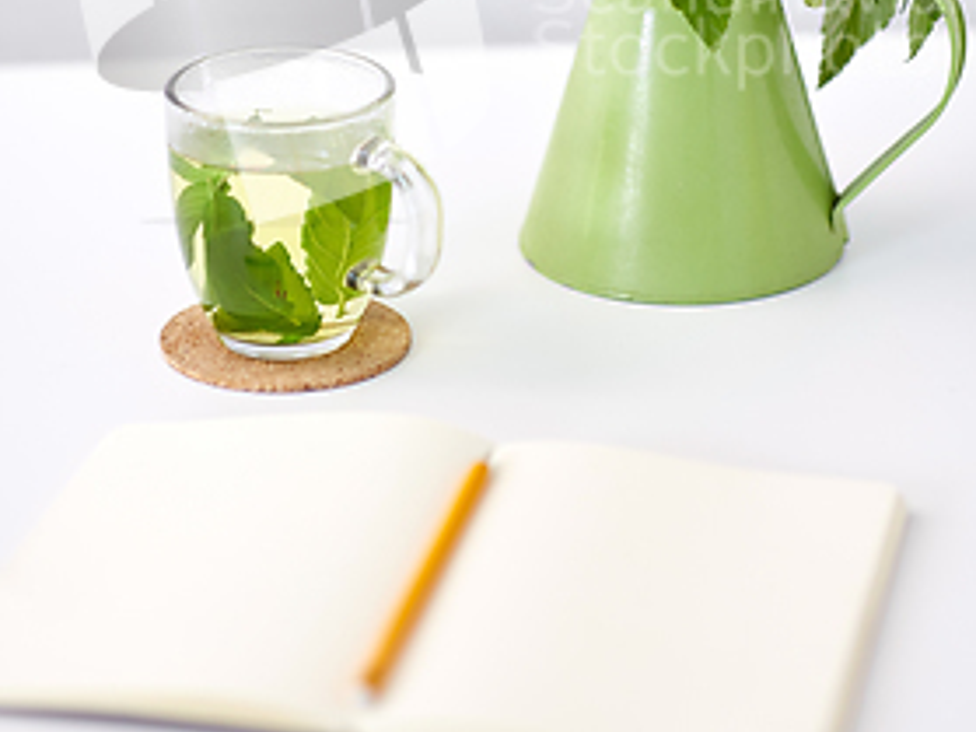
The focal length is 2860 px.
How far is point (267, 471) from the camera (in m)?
0.972
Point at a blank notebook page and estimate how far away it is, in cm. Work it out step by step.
Location: (645, 621)
Endpoints: (407, 649), (883, 586)
Apparent span = √((883 - 407)² + (649 - 586)²) = 480 px
True span ≈ 15.1 cm
Distance = focal length × true span / apparent span = 2860 × 15.1 / 480 = 90.0 cm
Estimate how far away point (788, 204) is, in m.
1.148
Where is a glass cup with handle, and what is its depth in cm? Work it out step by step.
Location: (295, 197)
Endpoints: (260, 50), (330, 351)
Apparent span = √((330 - 260)² + (351 - 50)²) = 309 px
True span ≈ 11.5 cm
Distance = focal length × true span / apparent span = 2860 × 11.5 / 309 = 106.4 cm
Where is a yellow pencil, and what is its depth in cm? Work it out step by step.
Location: (425, 579)
Endpoints: (369, 691), (484, 464)
Apparent span = √((484 - 369)² + (691 - 464)²) = 254 px
True span ≈ 7.8 cm
Distance = focal length × true span / apparent span = 2860 × 7.8 / 254 = 87.8 cm
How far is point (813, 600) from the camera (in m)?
0.918
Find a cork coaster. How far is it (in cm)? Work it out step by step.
Location: (281, 376)
Endpoints: (166, 355), (411, 344)
Apparent span = √((411 - 166)² + (355 - 344)²) = 245 px
True span ≈ 9.4 cm
Distance = focal length × true span / apparent span = 2860 × 9.4 / 245 = 109.7 cm
